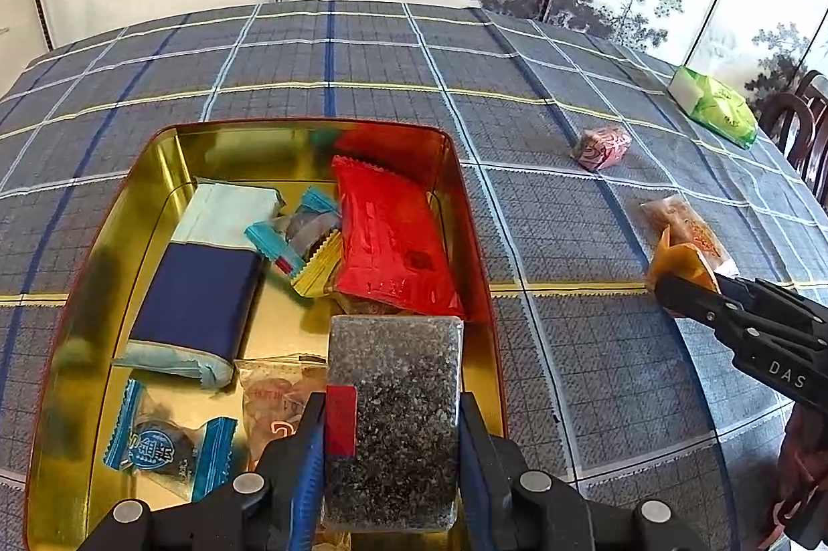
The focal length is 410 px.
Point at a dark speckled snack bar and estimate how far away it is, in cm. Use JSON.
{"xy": [393, 414], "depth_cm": 10.0}
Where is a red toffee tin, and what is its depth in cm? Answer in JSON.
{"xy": [393, 235], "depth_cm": 19.3}
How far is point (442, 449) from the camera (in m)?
0.098
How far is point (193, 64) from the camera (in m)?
0.341
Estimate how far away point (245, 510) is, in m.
0.067
